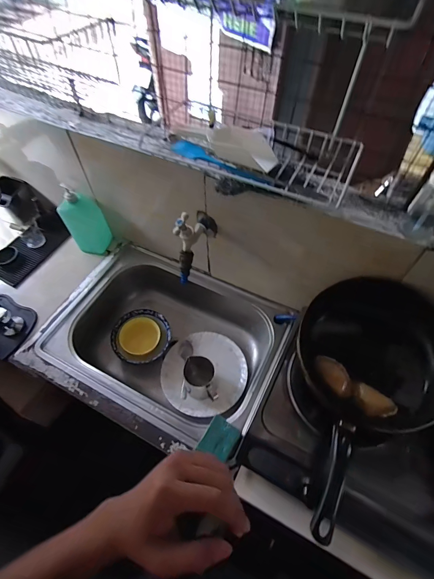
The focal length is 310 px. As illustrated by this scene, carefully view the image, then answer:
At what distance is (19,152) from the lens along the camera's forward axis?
1.055 m

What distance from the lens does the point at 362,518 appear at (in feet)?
2.101

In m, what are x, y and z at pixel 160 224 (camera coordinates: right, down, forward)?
(-0.186, -0.214, 1.024)

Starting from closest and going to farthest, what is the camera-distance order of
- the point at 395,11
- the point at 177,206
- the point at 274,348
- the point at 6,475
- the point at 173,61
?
the point at 395,11
the point at 173,61
the point at 274,348
the point at 177,206
the point at 6,475

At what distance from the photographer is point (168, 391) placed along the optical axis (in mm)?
879

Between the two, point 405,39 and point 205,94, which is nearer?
point 405,39

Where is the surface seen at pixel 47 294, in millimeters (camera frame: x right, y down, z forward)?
(-526, 16, 964)

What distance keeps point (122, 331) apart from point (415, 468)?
0.779 metres

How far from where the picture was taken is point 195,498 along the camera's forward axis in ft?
0.849

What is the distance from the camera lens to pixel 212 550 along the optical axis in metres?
0.250

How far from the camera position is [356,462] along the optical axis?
681 mm

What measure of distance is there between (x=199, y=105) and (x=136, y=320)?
0.598 meters

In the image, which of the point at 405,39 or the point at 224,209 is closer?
the point at 405,39

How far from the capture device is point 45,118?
738mm

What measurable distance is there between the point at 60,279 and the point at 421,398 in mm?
996

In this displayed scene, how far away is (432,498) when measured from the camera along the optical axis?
59.6cm

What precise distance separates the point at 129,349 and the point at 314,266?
55.7cm

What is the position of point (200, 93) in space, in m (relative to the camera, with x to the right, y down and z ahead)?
(-0.033, -0.382, 0.608)

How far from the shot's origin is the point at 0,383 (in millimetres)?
983

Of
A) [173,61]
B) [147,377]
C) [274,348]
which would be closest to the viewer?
[173,61]

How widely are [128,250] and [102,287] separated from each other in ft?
0.460

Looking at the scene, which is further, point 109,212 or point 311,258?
point 109,212
